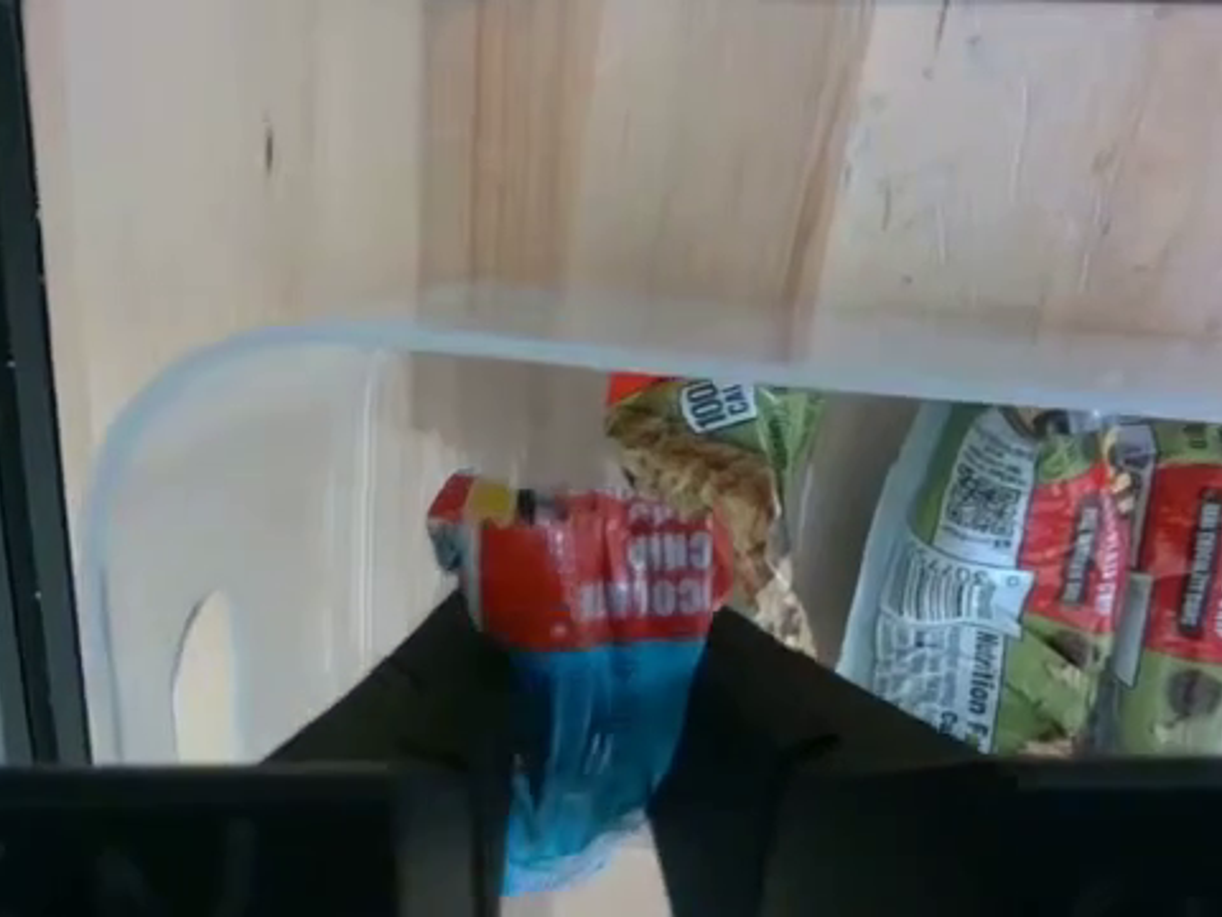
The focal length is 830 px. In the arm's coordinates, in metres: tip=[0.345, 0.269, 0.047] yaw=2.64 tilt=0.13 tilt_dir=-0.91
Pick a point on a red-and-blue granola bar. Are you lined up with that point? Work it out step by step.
Red-and-blue granola bar: at (576, 574)
Going straight down, the gripper lands at: (583, 596)
Offset right in the image ≈ 0.000 m
Offset up in the image ≈ 0.018 m
Image right, in the arm's axes = (cos(yaw), sin(yaw)) = (cos(2.64), sin(2.64)) = (-0.877, 0.481)
Image up, in the arm's axes = (-sin(yaw), cos(yaw)) = (-0.481, -0.877)
Move = offset right × image right + offset up × image up = 0.000 × (-0.877, 0.481) + 0.018 × (-0.481, -0.877) = (-0.009, -0.016) m
Target = tip + move = (0.345, 0.269) + (-0.009, -0.016) = (0.336, 0.253) m
Length of the move = √((-0.009)² + (-0.016)²) = 0.018 m
Lined up (within 0.02 m)? 0.018 < 0.02, so yes
